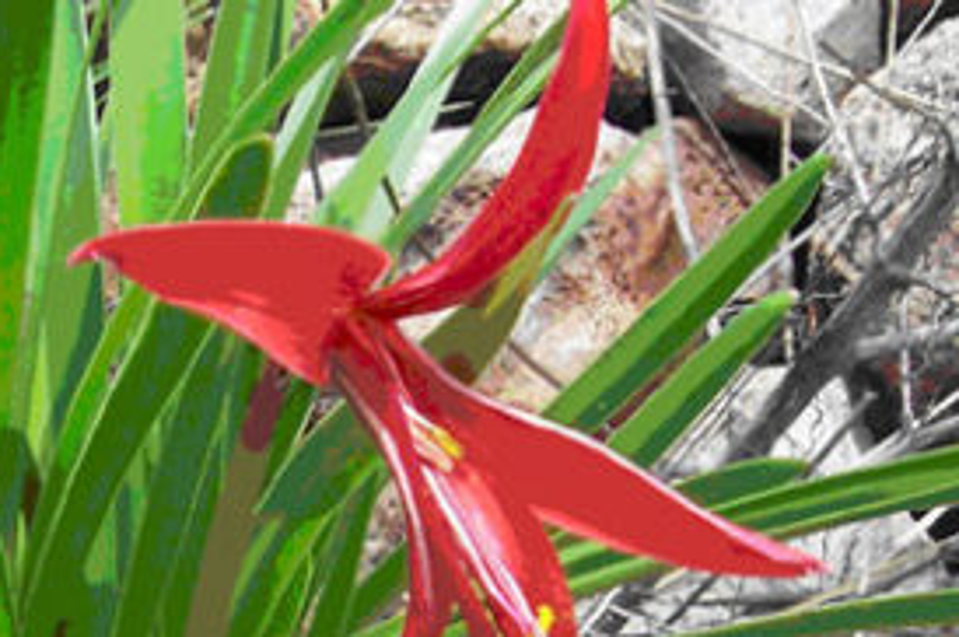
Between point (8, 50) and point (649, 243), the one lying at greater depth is point (649, 243).
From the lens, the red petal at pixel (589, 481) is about 0.37 meters away.
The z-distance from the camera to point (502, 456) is 0.38 meters.
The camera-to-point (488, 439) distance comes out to 0.38 meters.
